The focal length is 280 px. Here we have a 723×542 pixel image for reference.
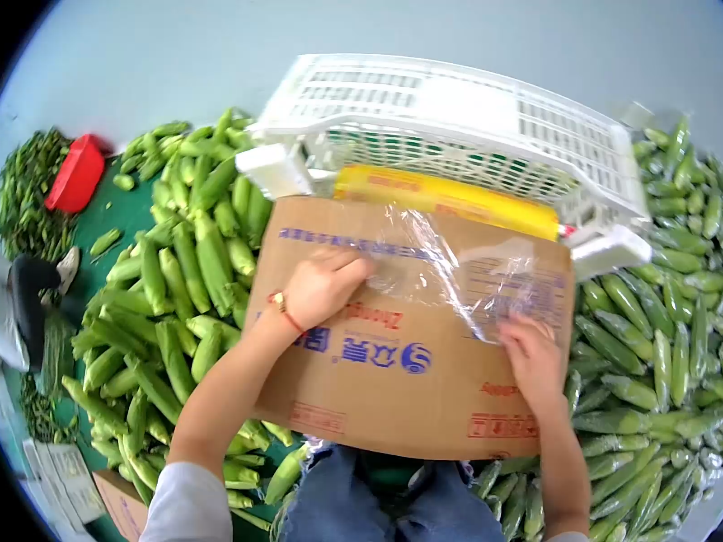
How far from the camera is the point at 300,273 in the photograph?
0.333 m

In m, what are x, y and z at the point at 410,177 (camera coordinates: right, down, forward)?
(0.087, -0.170, 0.480)

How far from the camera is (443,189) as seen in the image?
1.508ft

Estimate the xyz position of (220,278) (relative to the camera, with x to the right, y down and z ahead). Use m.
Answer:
(-0.321, 0.018, 0.575)

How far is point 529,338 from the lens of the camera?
11.47 inches

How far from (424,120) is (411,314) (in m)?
0.239

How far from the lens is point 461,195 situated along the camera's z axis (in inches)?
17.61

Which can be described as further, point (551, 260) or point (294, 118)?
point (551, 260)

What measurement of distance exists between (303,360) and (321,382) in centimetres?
3.8

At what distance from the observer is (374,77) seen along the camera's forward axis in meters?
0.301

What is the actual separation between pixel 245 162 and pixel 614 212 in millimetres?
515

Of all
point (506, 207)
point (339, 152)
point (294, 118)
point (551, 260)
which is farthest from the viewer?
point (339, 152)

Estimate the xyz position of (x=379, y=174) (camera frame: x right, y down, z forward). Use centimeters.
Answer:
(2.9, -17.3, 47.9)

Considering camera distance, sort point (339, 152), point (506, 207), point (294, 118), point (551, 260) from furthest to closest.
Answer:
point (339, 152)
point (506, 207)
point (551, 260)
point (294, 118)

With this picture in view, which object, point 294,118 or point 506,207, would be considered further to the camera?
point 506,207

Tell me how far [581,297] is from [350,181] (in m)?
0.639

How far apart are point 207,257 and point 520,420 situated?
69.1 cm

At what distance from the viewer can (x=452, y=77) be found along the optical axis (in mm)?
288

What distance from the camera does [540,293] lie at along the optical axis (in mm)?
347

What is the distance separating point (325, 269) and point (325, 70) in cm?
28.0

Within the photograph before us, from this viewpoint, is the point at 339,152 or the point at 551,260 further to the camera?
the point at 339,152

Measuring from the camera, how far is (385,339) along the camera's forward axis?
1.150 feet

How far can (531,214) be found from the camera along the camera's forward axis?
416 millimetres
